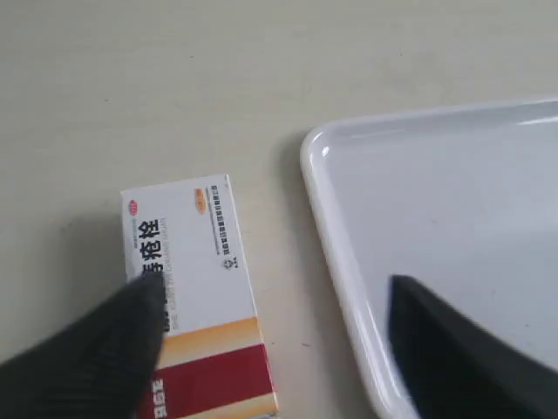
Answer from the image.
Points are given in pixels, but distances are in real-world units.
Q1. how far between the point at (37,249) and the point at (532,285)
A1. roughly 29.0 centimeters

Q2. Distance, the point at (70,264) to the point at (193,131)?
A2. I'd say 11.5 centimeters.

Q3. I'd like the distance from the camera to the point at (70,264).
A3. 24.4 centimeters or so.

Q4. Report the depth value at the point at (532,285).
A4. 25.9 centimeters, roughly.

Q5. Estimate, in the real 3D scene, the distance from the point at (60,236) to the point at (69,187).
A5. The distance is about 3.4 centimeters.

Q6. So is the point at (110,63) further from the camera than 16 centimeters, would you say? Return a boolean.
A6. true

